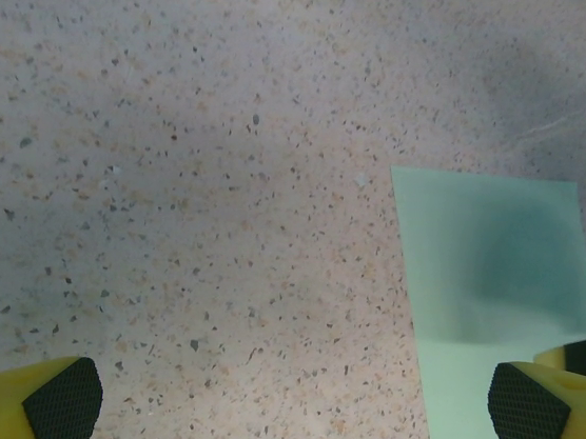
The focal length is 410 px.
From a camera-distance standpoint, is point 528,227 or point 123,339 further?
point 528,227

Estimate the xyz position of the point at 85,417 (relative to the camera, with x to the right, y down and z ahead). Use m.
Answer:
(-0.045, 0.043, 0.086)

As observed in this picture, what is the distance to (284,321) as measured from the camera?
18.0 cm

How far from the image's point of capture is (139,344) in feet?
0.49

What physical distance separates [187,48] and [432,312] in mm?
182

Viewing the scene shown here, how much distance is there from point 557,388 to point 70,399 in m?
0.09

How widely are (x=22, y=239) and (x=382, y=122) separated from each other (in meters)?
0.18

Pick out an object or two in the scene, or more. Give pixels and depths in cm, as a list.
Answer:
- paper (489, 293): 24.9 cm

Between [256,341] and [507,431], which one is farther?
[256,341]

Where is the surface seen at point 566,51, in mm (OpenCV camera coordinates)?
(246, -152, 371)

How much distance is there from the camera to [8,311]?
133 mm

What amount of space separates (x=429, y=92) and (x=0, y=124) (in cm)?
23.1

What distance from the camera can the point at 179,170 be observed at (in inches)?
6.79

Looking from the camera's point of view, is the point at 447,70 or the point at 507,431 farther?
the point at 447,70

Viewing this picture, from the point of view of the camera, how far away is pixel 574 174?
1.087 ft

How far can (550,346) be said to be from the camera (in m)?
0.27

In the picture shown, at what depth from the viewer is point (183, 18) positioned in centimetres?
19.0

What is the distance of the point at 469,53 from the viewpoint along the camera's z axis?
0.30 metres
